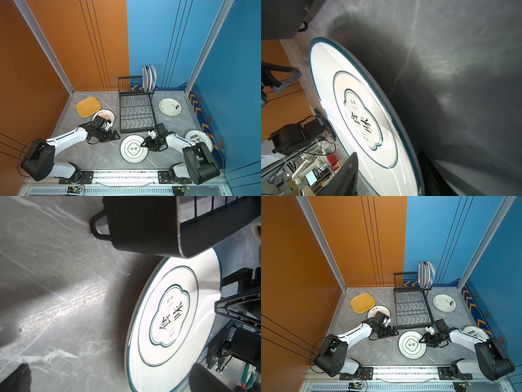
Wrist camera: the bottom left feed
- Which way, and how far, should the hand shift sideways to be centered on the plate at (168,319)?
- 7.8 centimetres right
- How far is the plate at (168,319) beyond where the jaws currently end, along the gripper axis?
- 10.8 centimetres
